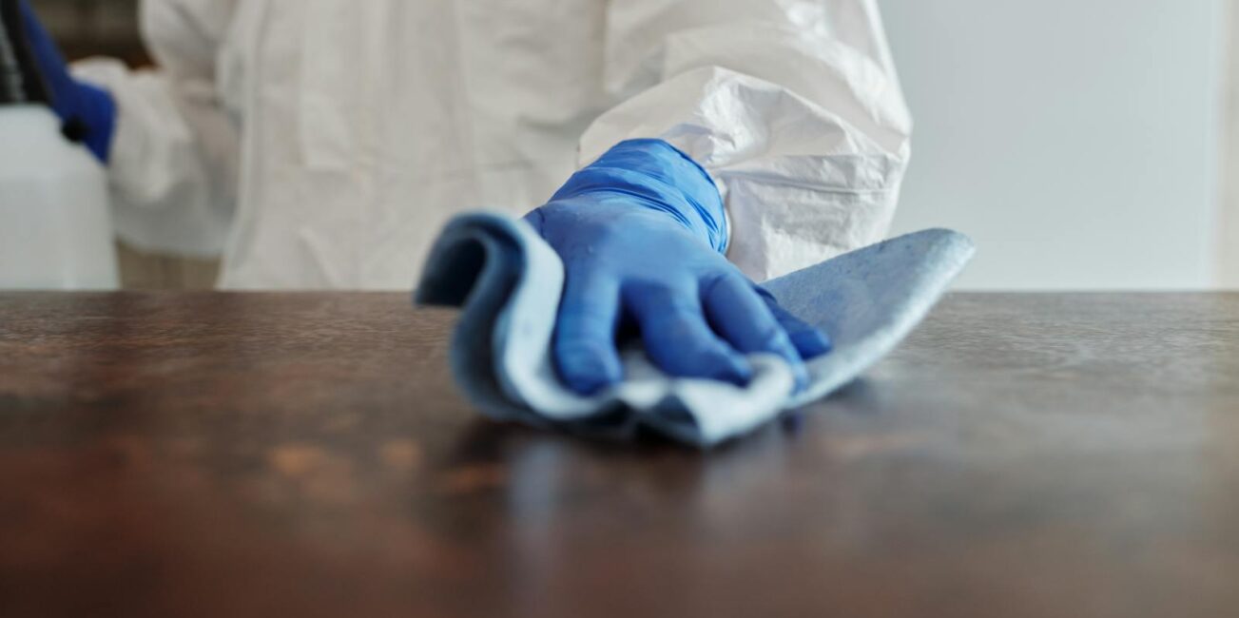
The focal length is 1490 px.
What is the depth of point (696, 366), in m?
0.646
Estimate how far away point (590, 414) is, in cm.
60.9
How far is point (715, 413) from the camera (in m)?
0.586
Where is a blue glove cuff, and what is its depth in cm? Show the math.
Location: (655, 186)
Endpoints: (591, 164), (724, 211)
Apparent size = √((724 − 591)² + (211 − 164)²) = 141 px
True size ≈ 9.6 cm
Depth = focal length × true size / apparent size = 1490 × 9.6 / 141 = 101.4 cm
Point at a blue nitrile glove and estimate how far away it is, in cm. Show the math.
Location: (657, 274)
Endpoints: (565, 184), (803, 383)
Apparent size = √((803 − 565)² + (383 − 184)²) = 310 px
True size ≈ 14.9 cm
Depth = focal length × true size / apparent size = 1490 × 14.9 / 310 = 71.6 cm
